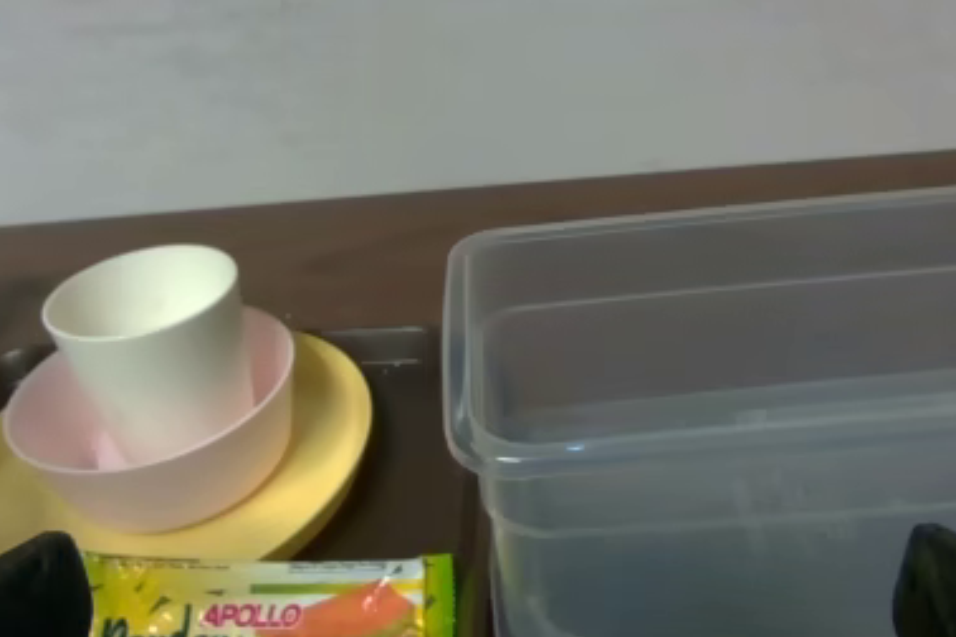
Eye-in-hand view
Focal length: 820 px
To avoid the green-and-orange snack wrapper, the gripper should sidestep right.
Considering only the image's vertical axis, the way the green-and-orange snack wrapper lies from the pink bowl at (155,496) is down.
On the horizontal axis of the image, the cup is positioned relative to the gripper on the left.
